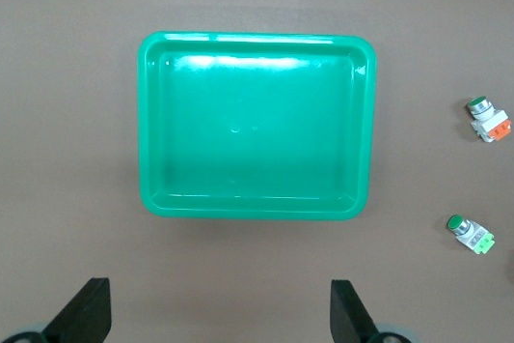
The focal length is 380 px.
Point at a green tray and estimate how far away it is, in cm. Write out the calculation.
Location: (256, 122)
Endpoints: (138, 123), (371, 128)
Size in the image = √((371 - 138)² + (128 - 123)²) = 233 px
Actual size ≈ 32.8 cm
Depth = focal length · actual size / size in the image = 380 · 32.8 / 233 = 53.5 cm
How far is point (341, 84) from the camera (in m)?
0.546
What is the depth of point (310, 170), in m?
0.564
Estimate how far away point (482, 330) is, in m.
0.604
